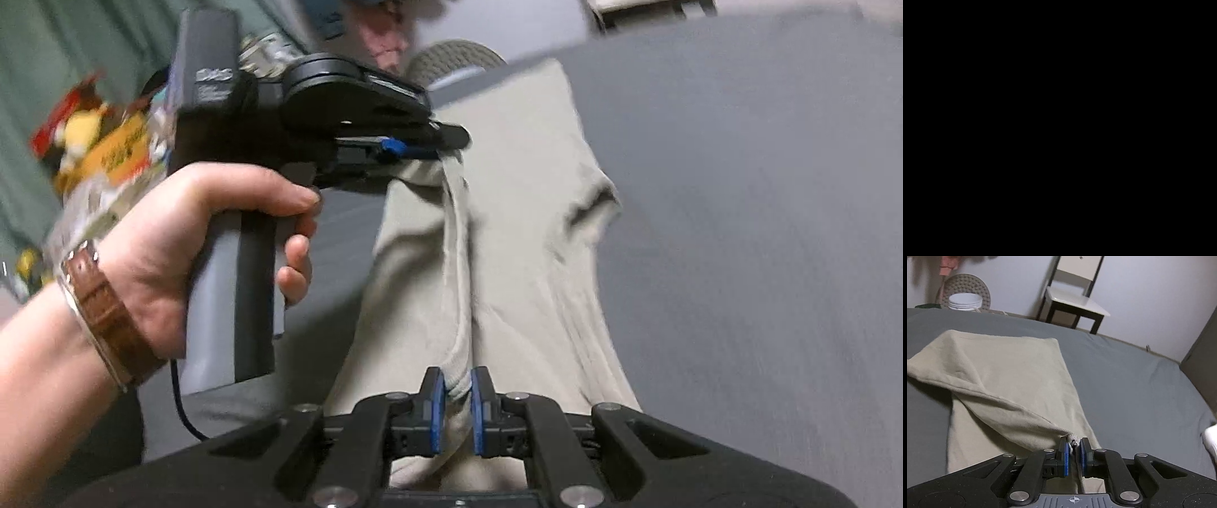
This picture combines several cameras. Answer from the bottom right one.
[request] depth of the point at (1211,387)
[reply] 1.79 m
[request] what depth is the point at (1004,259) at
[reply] 1.21 m
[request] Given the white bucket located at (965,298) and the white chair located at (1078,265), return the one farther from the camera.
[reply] The white chair
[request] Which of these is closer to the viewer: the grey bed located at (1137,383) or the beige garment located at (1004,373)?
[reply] The beige garment
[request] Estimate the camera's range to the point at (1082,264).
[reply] 1.29 m
